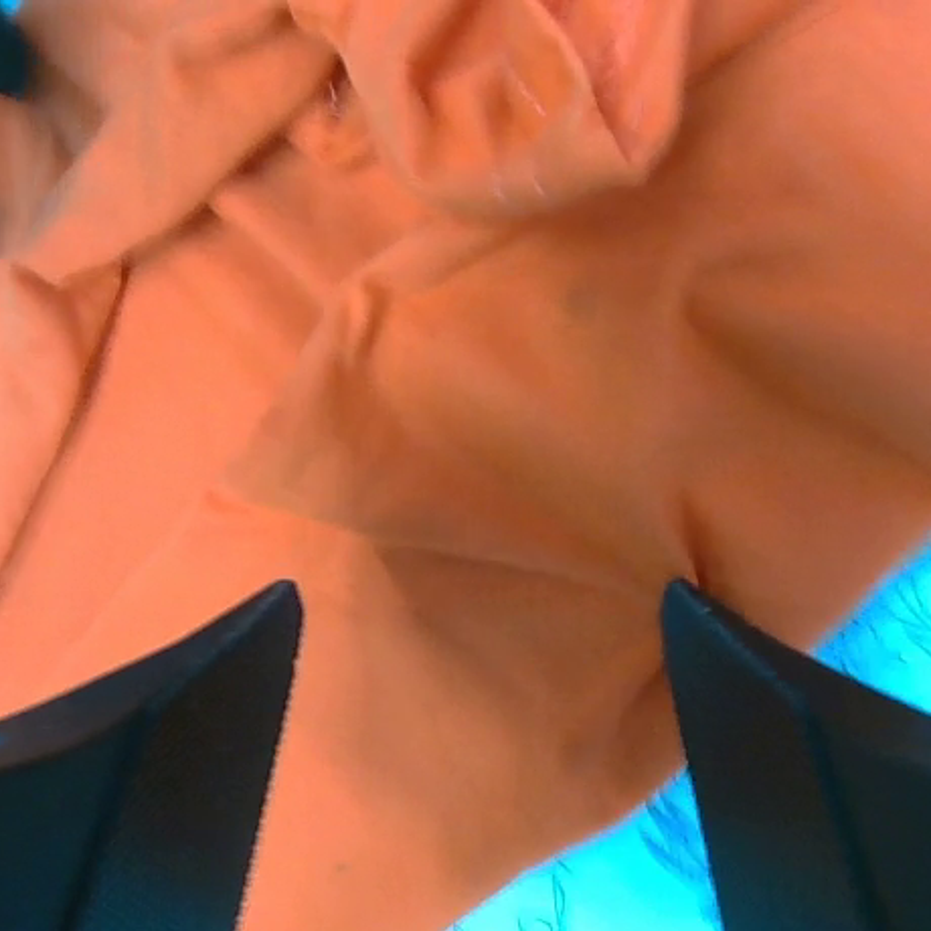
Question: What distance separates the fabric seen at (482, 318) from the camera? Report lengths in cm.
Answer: 14.9 cm

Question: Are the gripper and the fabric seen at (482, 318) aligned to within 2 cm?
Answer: nope

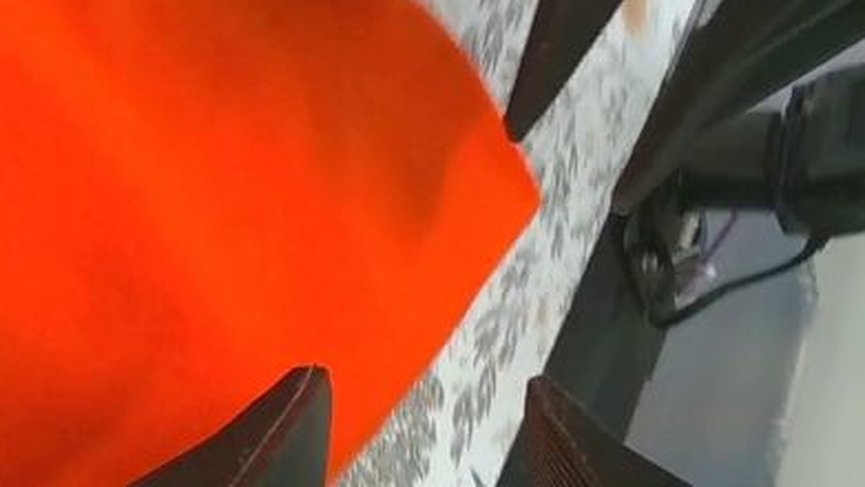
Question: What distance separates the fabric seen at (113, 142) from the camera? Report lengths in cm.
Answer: 19.1 cm

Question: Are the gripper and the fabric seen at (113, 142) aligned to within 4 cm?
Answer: nope

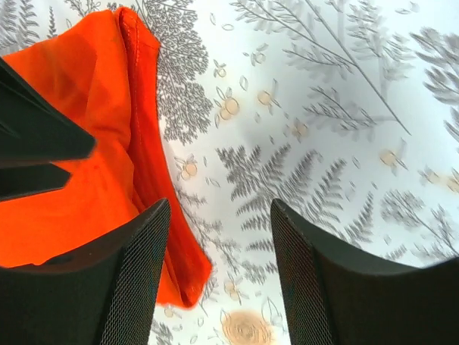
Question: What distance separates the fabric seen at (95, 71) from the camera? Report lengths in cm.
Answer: 20.4 cm

